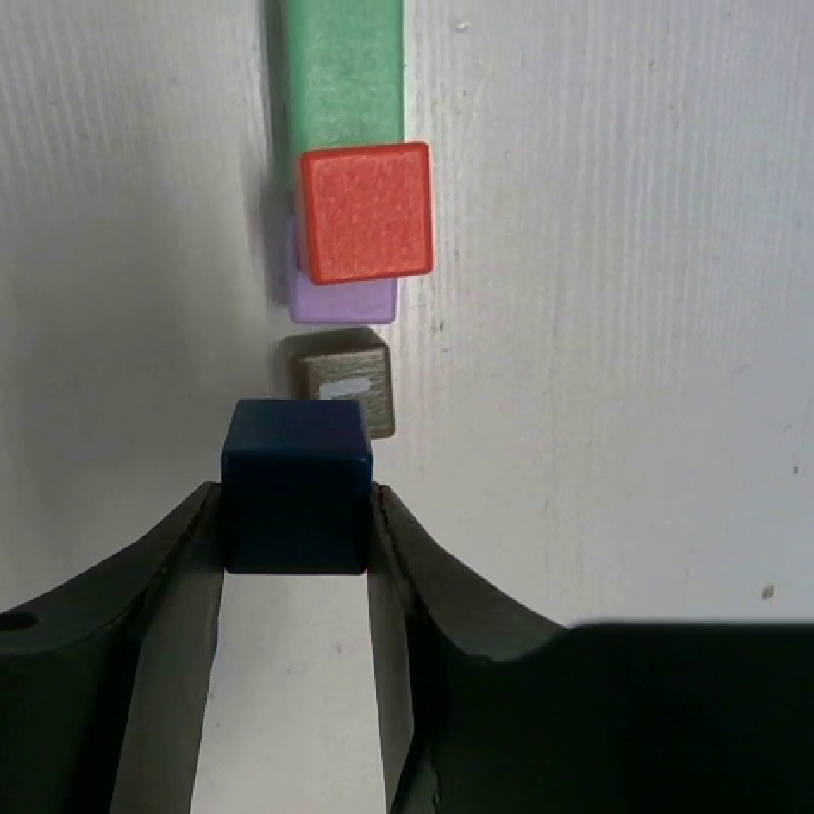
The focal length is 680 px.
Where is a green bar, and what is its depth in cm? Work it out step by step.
Pixel: (344, 43)
Endpoints: (288, 81), (402, 81)
Apparent size = 402 - 288 = 114 px
Actual size ≈ 3.0 cm
Depth = focal length · actual size / apparent size = 680 · 3.0 / 114 = 17.9 cm
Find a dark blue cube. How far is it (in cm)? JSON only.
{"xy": [297, 456], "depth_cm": 13.4}
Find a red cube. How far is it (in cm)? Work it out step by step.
Pixel: (363, 197)
Endpoints: (360, 146), (369, 277)
Apparent size = √((369 - 360)² + (277 - 146)²) = 131 px
Actual size ≈ 2.9 cm
Depth = focal length · actual size / apparent size = 680 · 2.9 / 131 = 15.1 cm
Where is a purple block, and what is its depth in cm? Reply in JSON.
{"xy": [357, 302], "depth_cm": 18.9}
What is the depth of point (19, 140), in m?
0.194
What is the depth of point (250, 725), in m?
0.268
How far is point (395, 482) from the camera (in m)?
0.242
